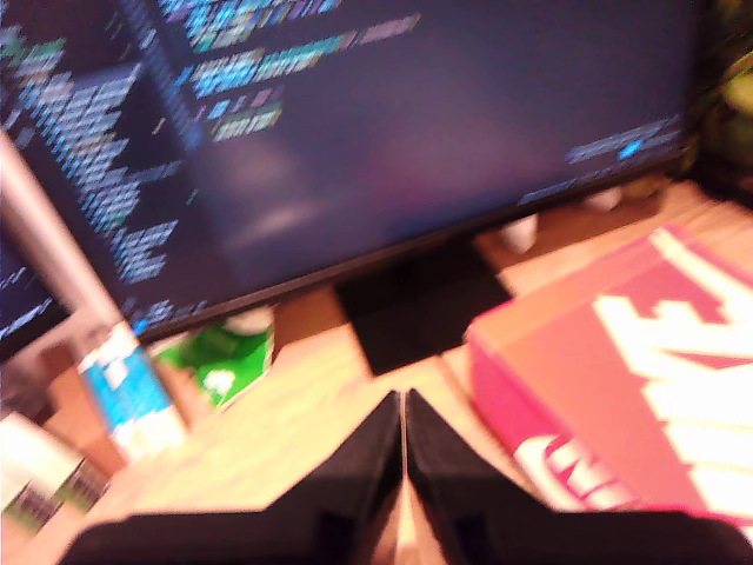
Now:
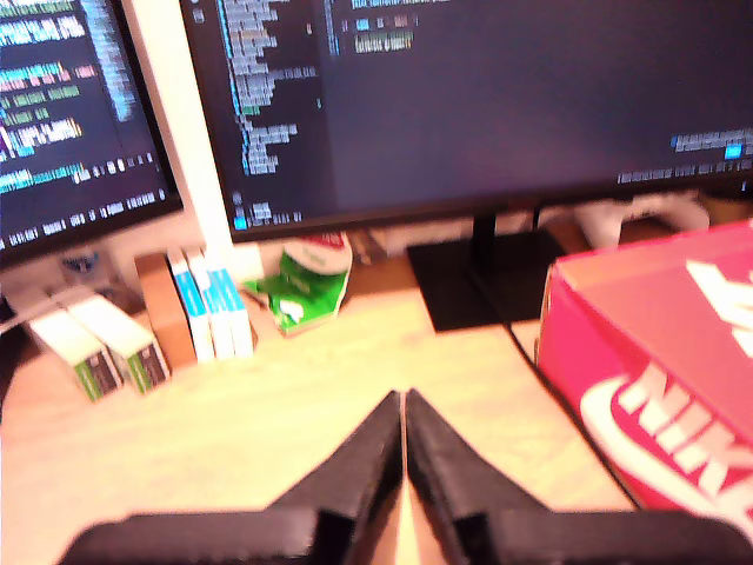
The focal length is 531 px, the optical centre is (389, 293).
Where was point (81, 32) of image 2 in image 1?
out of view
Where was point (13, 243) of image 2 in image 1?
out of view
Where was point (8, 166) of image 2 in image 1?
out of view
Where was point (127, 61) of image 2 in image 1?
out of view
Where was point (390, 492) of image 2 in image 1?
on the gripper
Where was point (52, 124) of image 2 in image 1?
out of view
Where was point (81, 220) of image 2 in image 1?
out of view
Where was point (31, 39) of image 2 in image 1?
out of view
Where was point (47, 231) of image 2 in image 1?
out of view
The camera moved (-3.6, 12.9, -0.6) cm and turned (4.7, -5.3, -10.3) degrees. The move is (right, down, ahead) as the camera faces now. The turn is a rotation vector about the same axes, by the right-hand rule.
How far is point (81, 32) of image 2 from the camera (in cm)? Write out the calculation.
Match in image 1: out of view, so can't triangulate
Depth ≈ 41.5 cm
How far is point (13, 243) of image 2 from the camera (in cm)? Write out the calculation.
Match in image 1: out of view, so can't triangulate
Depth ≈ 42.0 cm
